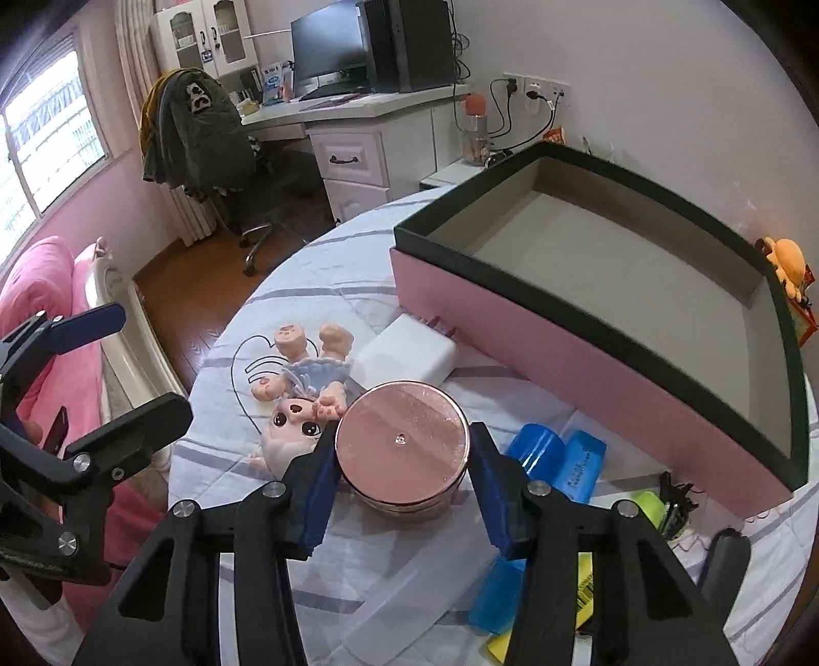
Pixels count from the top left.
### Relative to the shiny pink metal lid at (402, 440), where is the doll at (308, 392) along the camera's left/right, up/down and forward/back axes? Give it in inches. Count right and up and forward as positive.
(-1.7, 0.4, 1.6)

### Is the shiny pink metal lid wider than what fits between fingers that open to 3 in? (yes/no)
no

